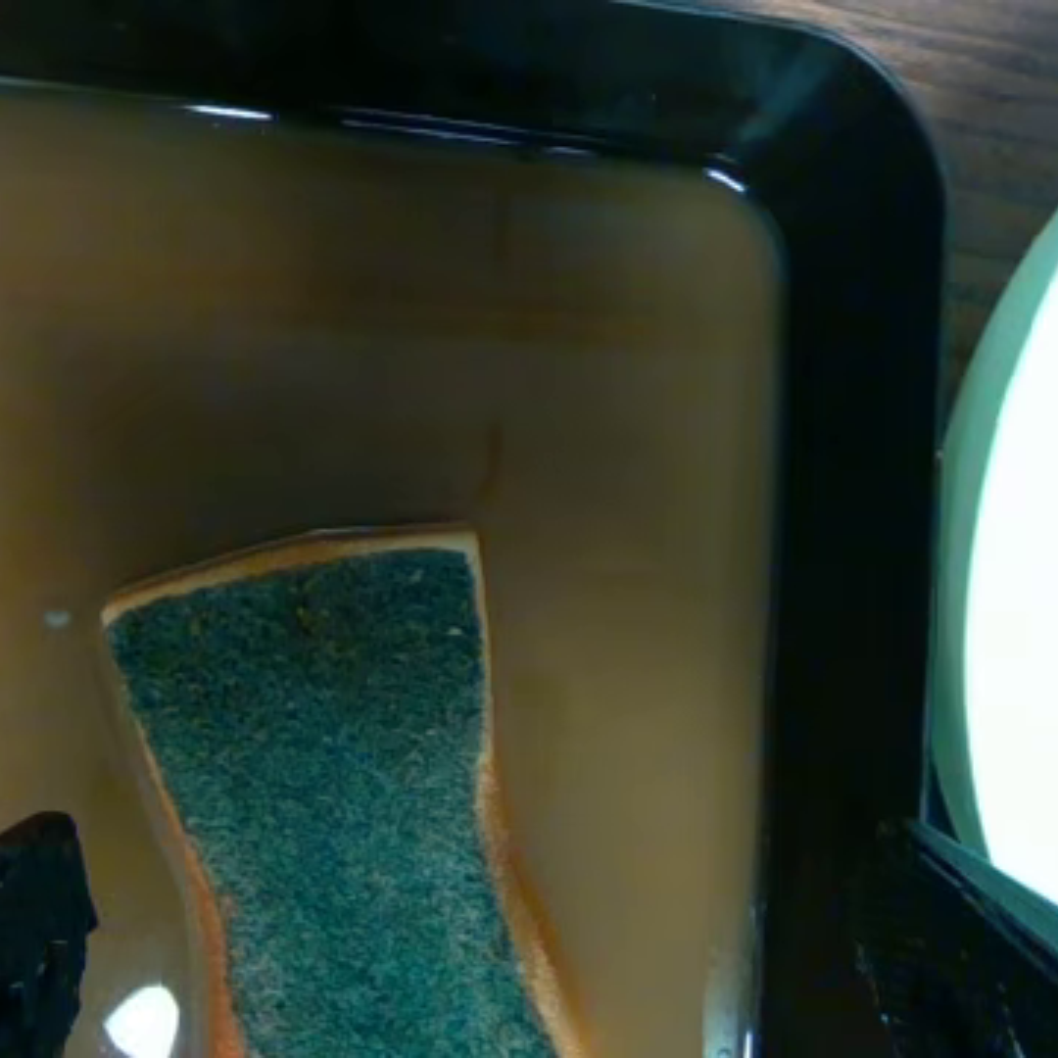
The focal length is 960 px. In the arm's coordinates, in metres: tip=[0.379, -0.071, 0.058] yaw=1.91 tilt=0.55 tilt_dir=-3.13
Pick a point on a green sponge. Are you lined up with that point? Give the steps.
Green sponge: pixel (336, 780)
Spot straight below the gripper: (418, 795)
Offset right in the image ≈ -0.011 m
Offset up in the image ≈ 0.002 m
Image right, in the arm's axes = (cos(yaw), sin(yaw)) = (cos(1.91), sin(1.91)) = (-0.333, 0.943)
Image up, in the arm's axes = (-sin(yaw), cos(yaw)) = (-0.943, -0.333)
Move = offset right * image right + offset up * image up = -0.011 * (-0.333, 0.943) + 0.002 * (-0.943, -0.333) = (0.002, -0.011) m
Goal = tip + move = (0.379, -0.071) + (0.002, -0.011) = (0.381, -0.082) m
Length of the move = sqrt(0.002^2 + (-0.011)^2) = 0.011 m
Lined up (within 0.02 m)? 0.011 < 0.02, so yes
